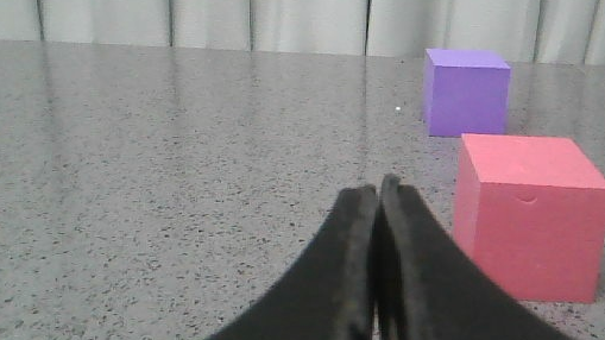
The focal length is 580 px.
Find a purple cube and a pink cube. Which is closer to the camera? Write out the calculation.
Purple cube: at (466, 81), depth ~ 46.0 cm
Pink cube: at (533, 199), depth ~ 26.0 cm
Depths: 26.0 < 46.0
Answer: pink cube
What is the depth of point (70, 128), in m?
0.458
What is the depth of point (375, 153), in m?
0.435
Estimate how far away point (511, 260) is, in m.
0.270
